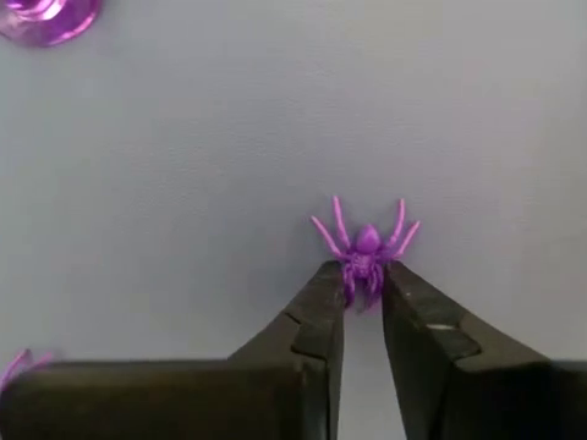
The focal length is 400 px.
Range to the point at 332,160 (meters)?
0.094 meters
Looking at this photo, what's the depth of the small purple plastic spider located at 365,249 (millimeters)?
100 millimeters
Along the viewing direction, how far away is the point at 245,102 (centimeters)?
9.1 centimeters
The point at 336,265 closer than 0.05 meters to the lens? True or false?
false
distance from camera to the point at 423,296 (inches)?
3.1 inches
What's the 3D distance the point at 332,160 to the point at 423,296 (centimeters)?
3.8 centimeters
